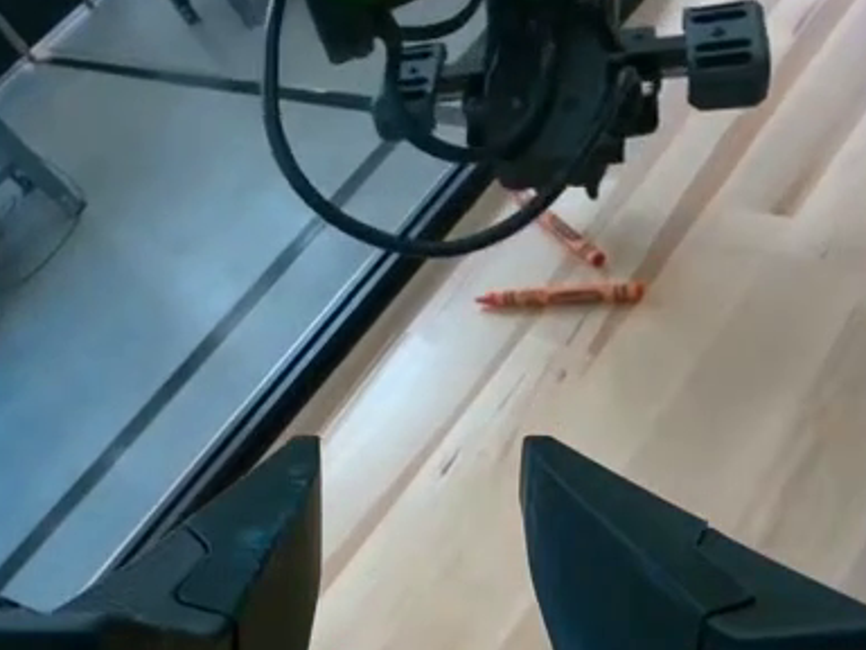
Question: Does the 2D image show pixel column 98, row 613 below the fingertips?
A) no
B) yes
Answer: B)

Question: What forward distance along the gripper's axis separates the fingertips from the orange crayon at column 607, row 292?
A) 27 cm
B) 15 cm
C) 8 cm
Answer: A)

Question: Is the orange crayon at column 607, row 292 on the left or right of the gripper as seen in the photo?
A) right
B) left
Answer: A)

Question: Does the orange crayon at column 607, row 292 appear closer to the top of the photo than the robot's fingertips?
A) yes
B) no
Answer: A)

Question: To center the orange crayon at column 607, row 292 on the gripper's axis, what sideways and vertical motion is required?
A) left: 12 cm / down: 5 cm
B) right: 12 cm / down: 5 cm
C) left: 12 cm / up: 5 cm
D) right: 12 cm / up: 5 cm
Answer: B)

